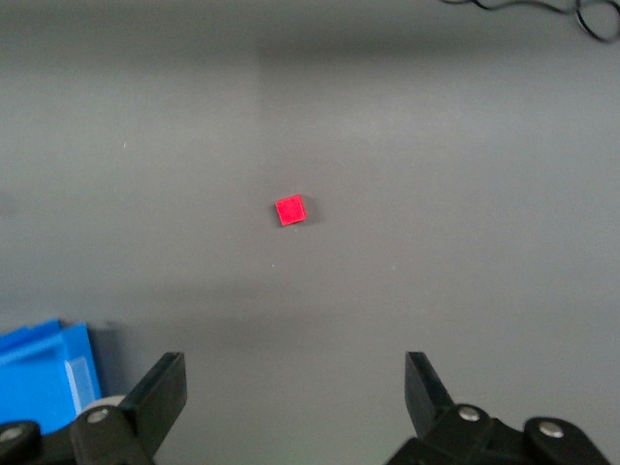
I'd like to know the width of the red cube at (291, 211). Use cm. Looks like 4.6 centimeters.
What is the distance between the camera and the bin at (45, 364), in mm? That's 590 millimeters.
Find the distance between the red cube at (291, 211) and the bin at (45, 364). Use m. Roughly 0.462 meters.
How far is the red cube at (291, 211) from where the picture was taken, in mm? About 574 millimeters.
